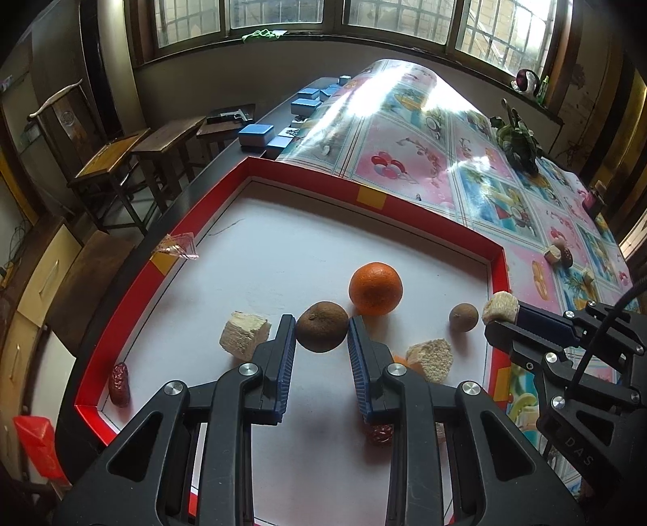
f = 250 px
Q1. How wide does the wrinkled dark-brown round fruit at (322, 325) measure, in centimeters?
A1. 2.6 centimeters

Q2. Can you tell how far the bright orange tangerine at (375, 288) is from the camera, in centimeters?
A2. 14.6 centimeters

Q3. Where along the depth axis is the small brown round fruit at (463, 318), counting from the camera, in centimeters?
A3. 15.5 centimeters

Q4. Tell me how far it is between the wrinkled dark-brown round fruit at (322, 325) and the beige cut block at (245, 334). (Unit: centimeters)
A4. 4.4 centimeters

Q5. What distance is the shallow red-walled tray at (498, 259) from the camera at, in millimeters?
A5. 188 millimeters

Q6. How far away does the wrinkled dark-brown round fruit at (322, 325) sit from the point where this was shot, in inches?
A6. 4.4 inches

